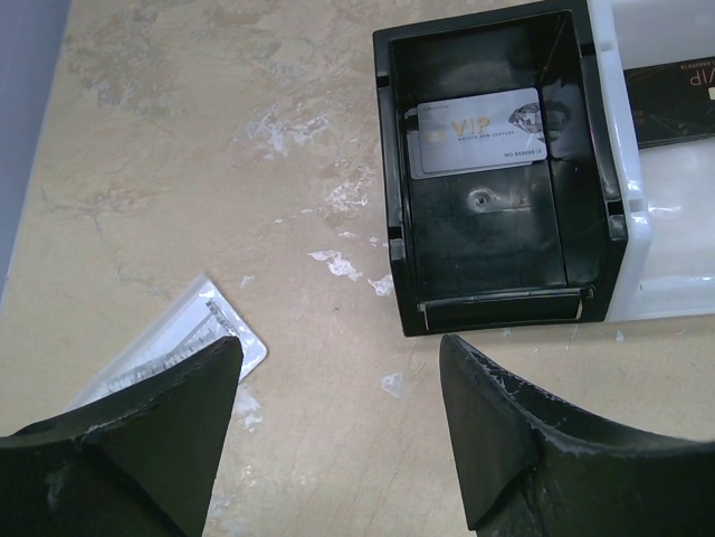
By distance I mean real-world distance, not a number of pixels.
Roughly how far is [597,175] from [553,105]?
8.1cm

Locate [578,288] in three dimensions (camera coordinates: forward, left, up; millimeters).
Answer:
(247, -123, -9)

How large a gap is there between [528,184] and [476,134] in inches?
1.99

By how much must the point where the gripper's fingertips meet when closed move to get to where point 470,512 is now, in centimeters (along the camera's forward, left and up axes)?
(-3.9, -3.5, -3.6)

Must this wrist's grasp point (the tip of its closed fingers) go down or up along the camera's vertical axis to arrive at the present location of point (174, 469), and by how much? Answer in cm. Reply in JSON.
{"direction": "down", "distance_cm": 1.8}

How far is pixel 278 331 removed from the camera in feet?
1.053

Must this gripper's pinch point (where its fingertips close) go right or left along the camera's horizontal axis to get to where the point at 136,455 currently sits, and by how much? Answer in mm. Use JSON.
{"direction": "left", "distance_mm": 32}

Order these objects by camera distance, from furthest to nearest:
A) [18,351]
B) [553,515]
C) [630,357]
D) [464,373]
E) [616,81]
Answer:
[18,351] > [630,357] > [616,81] > [464,373] > [553,515]

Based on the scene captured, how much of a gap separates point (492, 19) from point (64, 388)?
405 millimetres

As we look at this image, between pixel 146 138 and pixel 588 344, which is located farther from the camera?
pixel 146 138

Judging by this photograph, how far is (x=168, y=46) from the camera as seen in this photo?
37.4cm

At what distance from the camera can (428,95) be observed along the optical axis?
30.8cm

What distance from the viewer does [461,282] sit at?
301 mm

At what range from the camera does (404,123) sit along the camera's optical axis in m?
0.300

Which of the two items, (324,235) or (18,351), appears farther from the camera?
(18,351)

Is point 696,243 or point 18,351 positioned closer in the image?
point 696,243

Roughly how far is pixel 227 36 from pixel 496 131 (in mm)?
240

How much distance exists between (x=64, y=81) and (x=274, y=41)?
0.200 metres

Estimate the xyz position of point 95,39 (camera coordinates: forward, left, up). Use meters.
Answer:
(0.389, 0.243, 0.210)

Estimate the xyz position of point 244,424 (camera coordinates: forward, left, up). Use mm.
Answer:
(316, 87, -111)

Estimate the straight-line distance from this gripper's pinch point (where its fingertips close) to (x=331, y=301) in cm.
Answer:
17.0

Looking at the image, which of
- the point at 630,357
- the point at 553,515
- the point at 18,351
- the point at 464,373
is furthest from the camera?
the point at 18,351

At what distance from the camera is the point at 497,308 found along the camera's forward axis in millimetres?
257

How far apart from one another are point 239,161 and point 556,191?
0.238m

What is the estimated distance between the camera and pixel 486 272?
299 mm

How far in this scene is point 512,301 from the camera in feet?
0.833

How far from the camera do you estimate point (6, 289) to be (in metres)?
0.370
